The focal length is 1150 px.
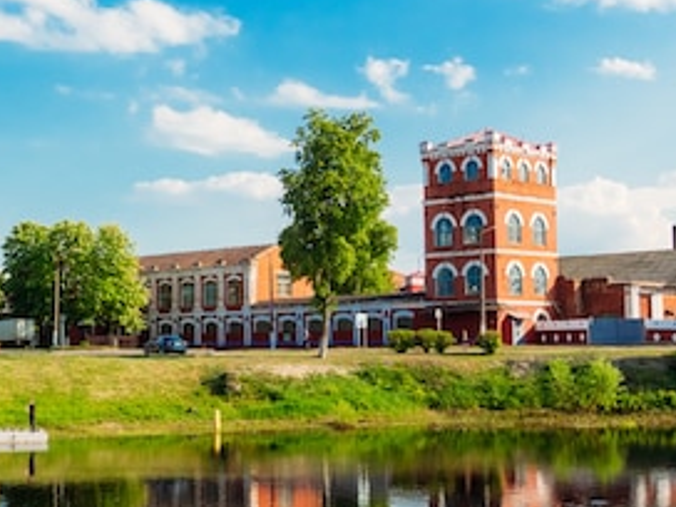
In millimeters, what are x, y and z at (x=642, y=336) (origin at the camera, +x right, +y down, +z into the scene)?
(18123, 4951, 71532)

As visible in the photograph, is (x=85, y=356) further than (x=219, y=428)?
Yes

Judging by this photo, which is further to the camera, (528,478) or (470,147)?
(470,147)

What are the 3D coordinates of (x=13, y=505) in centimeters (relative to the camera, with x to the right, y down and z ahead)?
(-904, 705, 3164)

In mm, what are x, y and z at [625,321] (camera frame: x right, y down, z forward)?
(17256, 4099, 72101)

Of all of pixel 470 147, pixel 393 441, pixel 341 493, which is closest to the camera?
pixel 341 493

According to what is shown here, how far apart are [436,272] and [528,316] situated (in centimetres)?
650

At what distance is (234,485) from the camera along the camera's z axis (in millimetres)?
36929

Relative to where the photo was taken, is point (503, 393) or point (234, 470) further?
point (503, 393)

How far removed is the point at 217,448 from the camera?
47565mm

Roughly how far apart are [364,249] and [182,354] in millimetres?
12742

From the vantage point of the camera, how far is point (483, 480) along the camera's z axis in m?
39.1

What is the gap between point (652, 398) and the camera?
6278 cm

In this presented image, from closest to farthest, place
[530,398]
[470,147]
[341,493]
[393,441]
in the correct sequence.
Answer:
[341,493], [393,441], [530,398], [470,147]

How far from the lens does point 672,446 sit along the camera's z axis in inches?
2043

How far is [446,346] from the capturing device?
6845cm

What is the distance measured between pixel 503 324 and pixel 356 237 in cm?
1380

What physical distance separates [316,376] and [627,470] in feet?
70.5

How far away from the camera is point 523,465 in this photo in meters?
43.4

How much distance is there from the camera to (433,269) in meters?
77.1

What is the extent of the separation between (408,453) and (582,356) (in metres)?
20.5

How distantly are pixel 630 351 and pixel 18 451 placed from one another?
35892 mm

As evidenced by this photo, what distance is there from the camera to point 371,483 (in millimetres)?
38323
